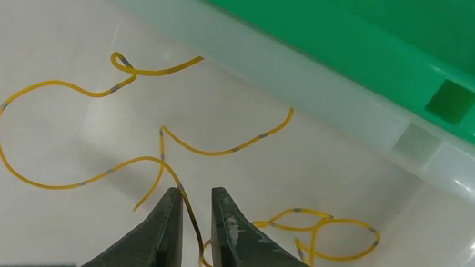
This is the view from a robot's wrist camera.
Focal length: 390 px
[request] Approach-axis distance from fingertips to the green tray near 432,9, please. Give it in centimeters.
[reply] Around 3.8 centimeters to go.
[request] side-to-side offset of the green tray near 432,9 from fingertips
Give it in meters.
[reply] Close to 0.080 meters to the right.
